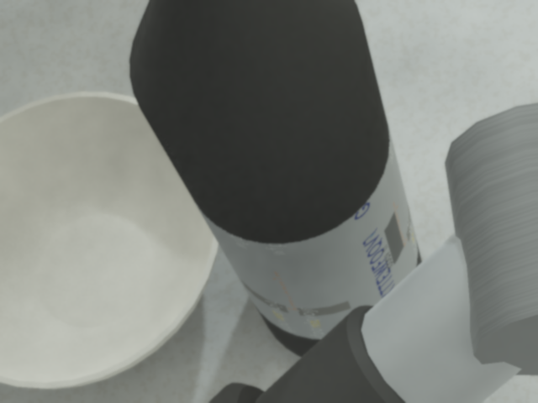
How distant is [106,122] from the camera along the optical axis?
711 mm

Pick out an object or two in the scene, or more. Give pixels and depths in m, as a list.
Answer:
- bowl [92, 241]: 0.719 m

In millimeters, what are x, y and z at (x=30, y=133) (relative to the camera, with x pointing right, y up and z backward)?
(-130, 37, -715)

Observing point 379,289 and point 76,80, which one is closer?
point 379,289

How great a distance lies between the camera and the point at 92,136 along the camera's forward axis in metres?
0.719

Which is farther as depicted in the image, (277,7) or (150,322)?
(150,322)

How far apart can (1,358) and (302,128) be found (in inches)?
11.17

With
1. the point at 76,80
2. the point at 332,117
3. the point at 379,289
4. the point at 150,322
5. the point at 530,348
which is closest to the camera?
the point at 530,348

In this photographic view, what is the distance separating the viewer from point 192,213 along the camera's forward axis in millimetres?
695

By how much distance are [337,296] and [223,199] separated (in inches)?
4.22

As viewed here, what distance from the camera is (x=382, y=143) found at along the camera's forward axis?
519 millimetres

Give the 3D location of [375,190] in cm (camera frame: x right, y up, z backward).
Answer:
(4.3, 0.5, -52.9)

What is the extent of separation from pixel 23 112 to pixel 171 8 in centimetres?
29.1

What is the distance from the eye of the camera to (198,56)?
43.8 cm

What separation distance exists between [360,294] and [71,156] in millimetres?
213

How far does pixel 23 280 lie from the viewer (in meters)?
0.716

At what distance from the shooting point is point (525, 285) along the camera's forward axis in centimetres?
40.1

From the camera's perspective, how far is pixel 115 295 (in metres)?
0.702
